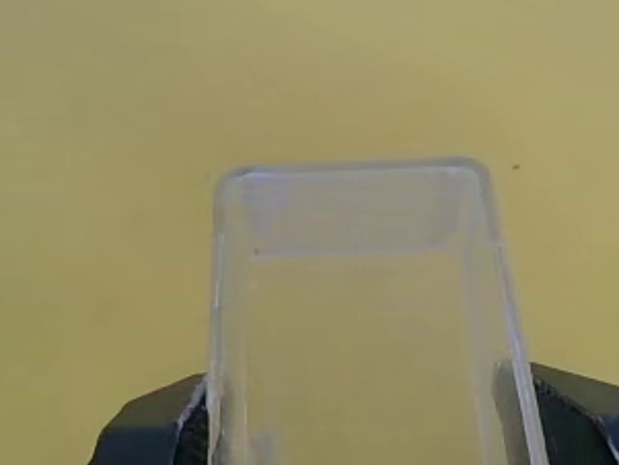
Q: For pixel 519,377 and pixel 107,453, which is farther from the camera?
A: pixel 519,377
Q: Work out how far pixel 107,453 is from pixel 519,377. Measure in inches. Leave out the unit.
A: 2
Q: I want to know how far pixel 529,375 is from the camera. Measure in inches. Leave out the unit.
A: 4
